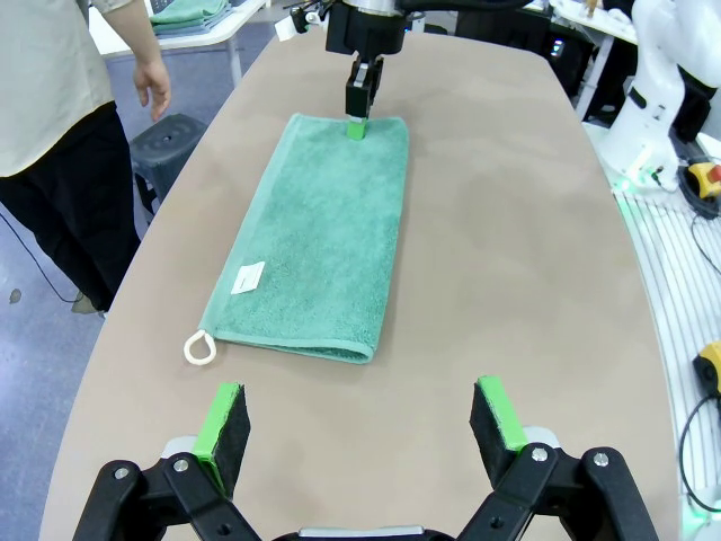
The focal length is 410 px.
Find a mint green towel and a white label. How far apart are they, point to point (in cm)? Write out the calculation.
Mint green towel: at (321, 220), depth ≈ 43.5 cm
White label: at (249, 275), depth ≈ 39.6 cm
Gap across the image ≈ 9.1 cm
Depth gap = 43.5 − 39.6 = 3.9 cm
Total distance = √(gap across the image² + depth gap²) = √(9.1² + 3.9²) = 9.9 cm
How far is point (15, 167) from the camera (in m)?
0.519
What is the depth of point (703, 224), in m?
0.687
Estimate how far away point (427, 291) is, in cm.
39.6
